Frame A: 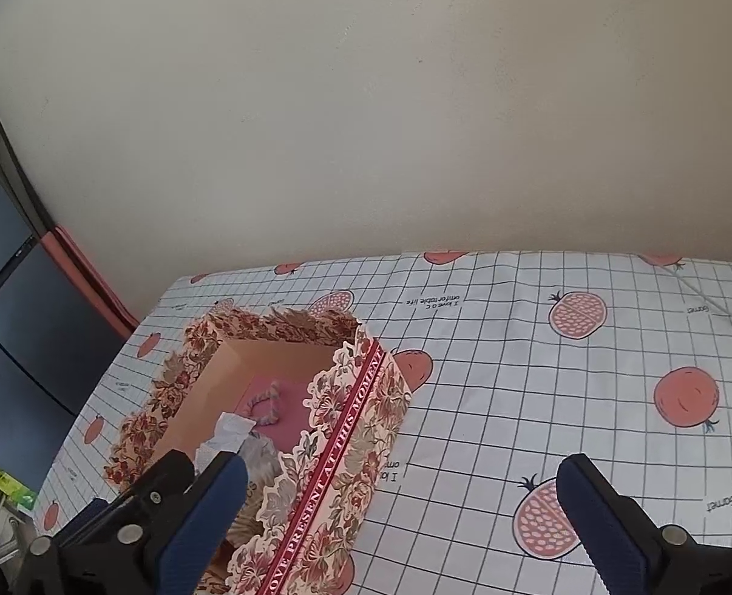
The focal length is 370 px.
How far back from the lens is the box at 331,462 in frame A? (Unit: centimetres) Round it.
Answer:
Roughly 24 cm from the viewpoint.
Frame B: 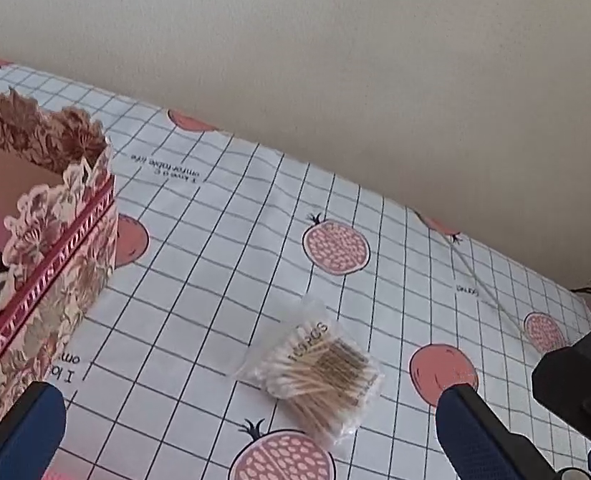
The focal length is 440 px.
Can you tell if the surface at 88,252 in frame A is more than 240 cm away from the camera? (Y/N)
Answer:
N
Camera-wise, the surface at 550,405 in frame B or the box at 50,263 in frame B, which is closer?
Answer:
Looks like the surface at 550,405 in frame B.
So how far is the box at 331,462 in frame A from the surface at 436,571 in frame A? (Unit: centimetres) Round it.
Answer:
The distance is about 12 cm.
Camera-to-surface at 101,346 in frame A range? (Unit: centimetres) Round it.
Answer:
The surface at 101,346 in frame A sits about 135 cm away.
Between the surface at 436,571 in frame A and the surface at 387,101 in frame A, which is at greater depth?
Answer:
The surface at 387,101 in frame A, it's more distant.
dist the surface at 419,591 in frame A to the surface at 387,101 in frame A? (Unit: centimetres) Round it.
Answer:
approx 53 cm
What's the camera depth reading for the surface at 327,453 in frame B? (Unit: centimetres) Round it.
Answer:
25 cm, roughly.
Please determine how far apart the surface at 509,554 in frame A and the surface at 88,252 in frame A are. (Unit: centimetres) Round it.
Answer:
It's about 171 cm.
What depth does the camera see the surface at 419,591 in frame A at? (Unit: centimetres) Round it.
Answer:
About 21 cm from the camera.
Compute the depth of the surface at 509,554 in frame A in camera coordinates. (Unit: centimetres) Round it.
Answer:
Looks like 21 cm.
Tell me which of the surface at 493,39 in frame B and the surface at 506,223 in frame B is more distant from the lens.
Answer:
The surface at 506,223 in frame B.
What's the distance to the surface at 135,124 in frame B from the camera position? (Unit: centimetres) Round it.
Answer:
42 cm, roughly.
